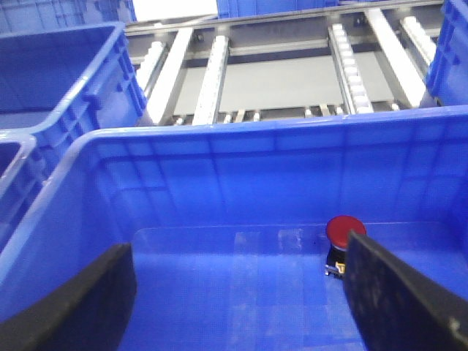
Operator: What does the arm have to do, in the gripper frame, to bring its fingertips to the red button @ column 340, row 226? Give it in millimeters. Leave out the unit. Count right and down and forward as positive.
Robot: 106, 114, 226
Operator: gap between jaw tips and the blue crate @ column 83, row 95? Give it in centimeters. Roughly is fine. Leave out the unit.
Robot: 45
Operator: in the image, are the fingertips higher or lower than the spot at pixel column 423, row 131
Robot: Lower.
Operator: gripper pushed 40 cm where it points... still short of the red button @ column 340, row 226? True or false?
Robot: False.
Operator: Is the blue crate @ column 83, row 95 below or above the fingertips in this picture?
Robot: Above.
